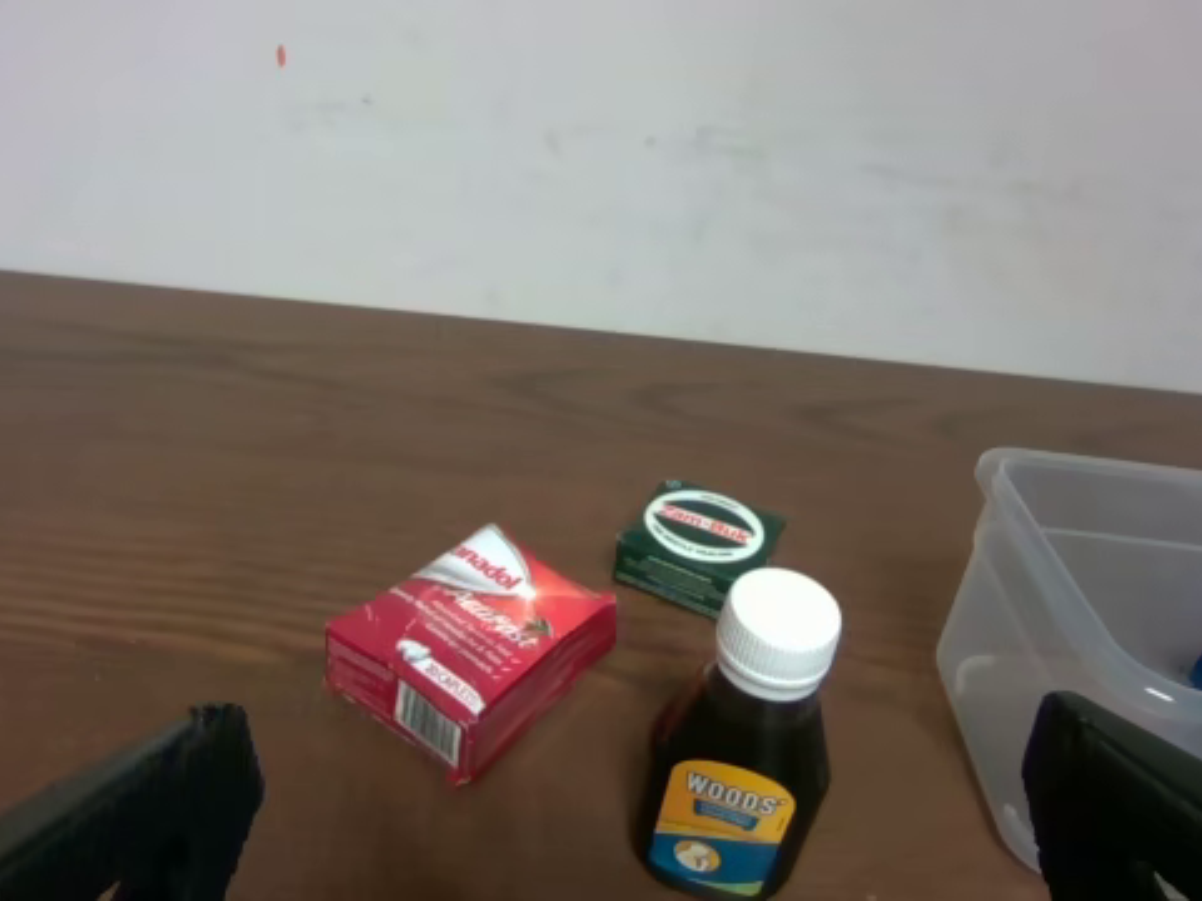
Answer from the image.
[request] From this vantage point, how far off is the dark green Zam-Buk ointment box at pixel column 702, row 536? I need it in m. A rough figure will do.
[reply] About 0.37 meters.
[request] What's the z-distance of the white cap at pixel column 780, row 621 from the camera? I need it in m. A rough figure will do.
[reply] About 0.20 meters.
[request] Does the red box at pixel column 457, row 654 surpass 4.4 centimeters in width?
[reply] Yes.
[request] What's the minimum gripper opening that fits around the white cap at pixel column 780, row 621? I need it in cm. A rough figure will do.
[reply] About 3 centimeters.
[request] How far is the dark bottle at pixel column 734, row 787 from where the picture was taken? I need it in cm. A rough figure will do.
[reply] About 22 centimeters.
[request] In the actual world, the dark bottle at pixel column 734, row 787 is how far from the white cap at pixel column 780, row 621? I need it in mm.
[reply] About 53 millimeters.
